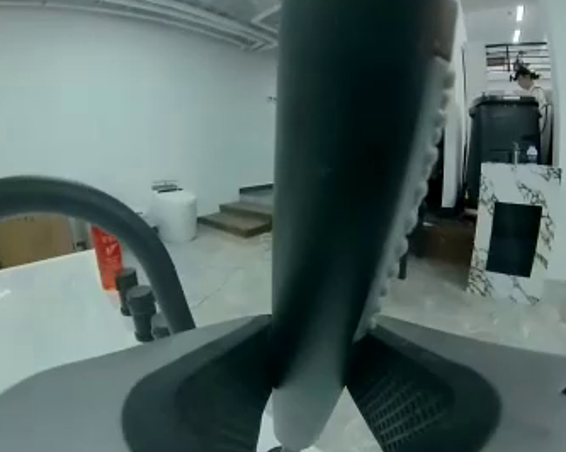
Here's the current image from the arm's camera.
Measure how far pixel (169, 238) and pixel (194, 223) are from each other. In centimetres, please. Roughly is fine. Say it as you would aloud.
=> Forty-two centimetres
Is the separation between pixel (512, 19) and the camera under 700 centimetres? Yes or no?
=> Yes
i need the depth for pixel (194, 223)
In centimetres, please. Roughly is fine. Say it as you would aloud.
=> Three hundred sixty-nine centimetres
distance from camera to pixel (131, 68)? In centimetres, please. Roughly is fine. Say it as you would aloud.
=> Three hundred thirteen centimetres
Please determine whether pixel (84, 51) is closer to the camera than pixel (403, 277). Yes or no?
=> No
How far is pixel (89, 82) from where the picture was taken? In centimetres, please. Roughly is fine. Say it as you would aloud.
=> Two hundred seventy-seven centimetres
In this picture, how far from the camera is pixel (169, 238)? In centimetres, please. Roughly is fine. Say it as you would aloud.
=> Three hundred sixty centimetres
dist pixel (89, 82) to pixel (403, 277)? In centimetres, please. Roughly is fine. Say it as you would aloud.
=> Four hundred forty-nine centimetres
